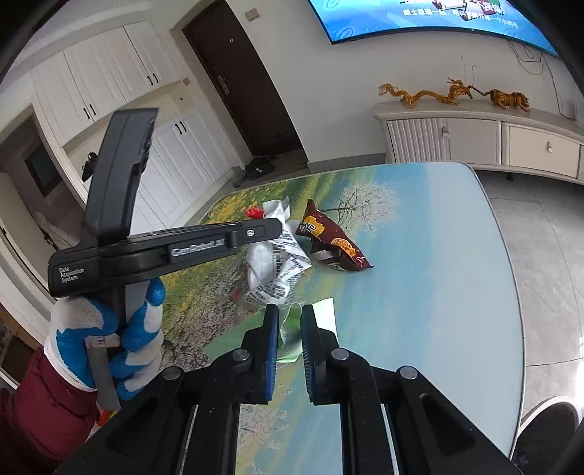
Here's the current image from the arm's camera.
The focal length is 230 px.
- camera range to pixel (312, 261) (centimeters): 26
- the dark door seen at (248, 84) vs pixel (110, 346) nearer: pixel (110, 346)
- nearest pick (pixel (324, 372), the brown snack bag seen at (328, 240)): pixel (324, 372)
- estimated depth of pixel (458, 181) (centimeters): 25
- depth reading for pixel (356, 374) (centimeters): 7
- Euclidean distance the dark door seen at (248, 84) to the brown snack bag seen at (328, 240) (centimeters): 225
